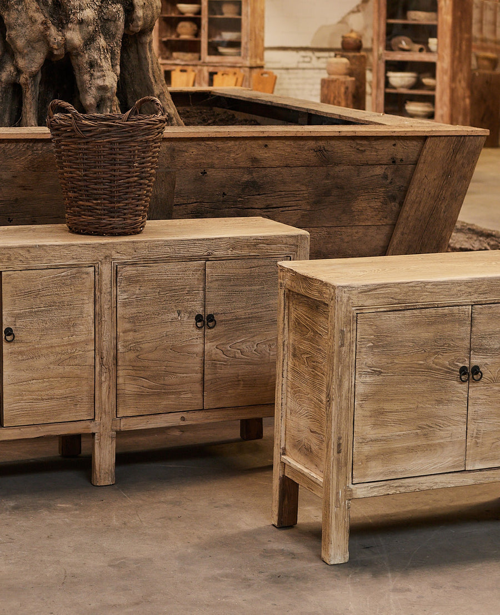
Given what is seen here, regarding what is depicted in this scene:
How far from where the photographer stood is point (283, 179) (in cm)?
358

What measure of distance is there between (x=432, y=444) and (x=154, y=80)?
8.28ft

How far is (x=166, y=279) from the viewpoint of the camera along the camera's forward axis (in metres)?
2.84

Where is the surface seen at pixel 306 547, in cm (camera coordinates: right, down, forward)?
(15, 62, 248)

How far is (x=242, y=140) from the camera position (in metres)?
3.44

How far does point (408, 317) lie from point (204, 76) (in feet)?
29.9

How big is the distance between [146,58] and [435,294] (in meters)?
2.40

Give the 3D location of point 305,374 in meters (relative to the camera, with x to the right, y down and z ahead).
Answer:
(0.14, 0.17, 2.45)

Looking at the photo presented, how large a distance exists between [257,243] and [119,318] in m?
0.48

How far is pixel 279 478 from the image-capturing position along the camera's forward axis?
8.45ft

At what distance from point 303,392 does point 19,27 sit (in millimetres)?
2102

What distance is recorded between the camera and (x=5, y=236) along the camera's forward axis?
2762mm

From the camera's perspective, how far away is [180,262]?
285 cm

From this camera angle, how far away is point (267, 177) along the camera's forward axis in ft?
11.6

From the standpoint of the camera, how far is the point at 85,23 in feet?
12.4

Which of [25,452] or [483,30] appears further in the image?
[483,30]

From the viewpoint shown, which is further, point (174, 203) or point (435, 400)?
point (174, 203)

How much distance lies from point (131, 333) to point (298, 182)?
1092mm

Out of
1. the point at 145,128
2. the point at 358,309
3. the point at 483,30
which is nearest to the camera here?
the point at 358,309

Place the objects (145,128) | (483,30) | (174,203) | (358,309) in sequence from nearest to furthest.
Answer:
1. (358,309)
2. (145,128)
3. (174,203)
4. (483,30)

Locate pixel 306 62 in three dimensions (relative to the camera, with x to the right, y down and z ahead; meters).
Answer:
(0.68, -2.95, 11.48)

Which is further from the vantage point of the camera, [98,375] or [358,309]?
[98,375]

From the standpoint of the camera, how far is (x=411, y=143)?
370cm
